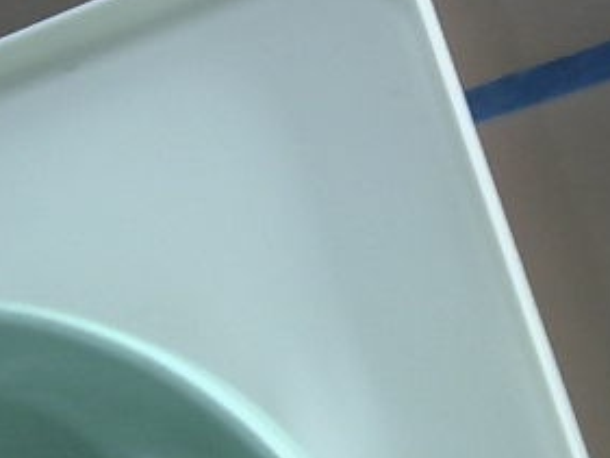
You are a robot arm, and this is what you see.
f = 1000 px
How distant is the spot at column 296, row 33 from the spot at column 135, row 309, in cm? Close to 9.2 cm.
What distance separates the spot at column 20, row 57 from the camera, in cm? Approximately 30.3 cm.
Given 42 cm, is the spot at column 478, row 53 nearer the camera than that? Yes
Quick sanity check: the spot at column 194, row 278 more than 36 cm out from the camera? No
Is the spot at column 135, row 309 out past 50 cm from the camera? No
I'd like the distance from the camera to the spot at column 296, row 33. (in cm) I'd say 27.8 cm.
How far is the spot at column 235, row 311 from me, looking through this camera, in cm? Roughly 28.4 cm from the viewpoint.
